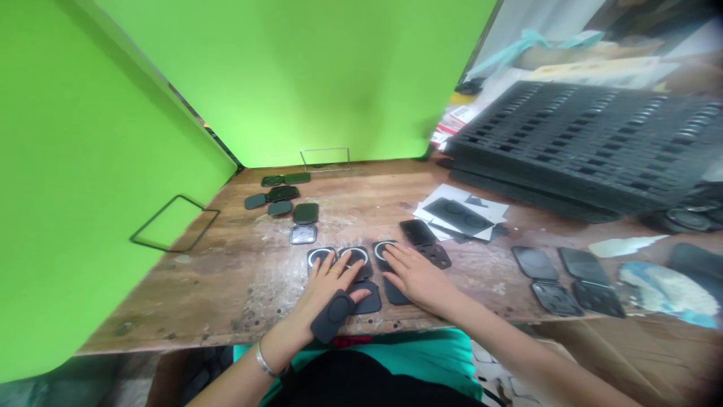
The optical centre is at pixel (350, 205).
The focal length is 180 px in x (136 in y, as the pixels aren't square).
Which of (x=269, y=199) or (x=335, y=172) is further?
(x=335, y=172)

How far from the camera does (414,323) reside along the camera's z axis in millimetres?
290

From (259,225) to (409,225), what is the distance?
362 mm

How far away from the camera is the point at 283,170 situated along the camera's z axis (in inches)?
23.20

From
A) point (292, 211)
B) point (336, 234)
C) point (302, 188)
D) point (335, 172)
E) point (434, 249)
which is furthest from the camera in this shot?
point (335, 172)

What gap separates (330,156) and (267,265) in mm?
438

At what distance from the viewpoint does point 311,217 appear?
0.447 metres

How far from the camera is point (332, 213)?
0.461 meters

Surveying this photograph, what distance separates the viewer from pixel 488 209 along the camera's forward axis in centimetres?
43.7

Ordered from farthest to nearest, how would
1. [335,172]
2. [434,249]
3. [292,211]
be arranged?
[335,172], [292,211], [434,249]

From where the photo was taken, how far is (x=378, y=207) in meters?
0.467

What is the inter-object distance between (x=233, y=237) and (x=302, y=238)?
16.6 cm

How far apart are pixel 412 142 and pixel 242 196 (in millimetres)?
550

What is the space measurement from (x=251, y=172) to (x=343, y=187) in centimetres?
32.5

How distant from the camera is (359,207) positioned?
0.470 metres

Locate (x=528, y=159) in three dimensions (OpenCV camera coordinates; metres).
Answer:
(0.326, -0.112, 0.329)

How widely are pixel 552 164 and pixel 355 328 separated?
499 millimetres

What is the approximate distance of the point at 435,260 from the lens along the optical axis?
359 mm

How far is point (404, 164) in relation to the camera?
60.8cm

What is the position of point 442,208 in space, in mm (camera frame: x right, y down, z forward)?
(229, 9, 451)

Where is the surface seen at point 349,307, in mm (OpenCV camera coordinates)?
(-2, 214, 286)

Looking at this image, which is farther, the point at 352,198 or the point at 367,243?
the point at 352,198

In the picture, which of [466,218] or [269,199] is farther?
[269,199]
